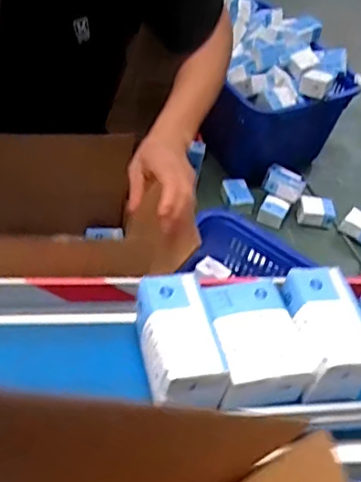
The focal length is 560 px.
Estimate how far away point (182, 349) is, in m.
0.548
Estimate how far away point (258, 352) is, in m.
0.574
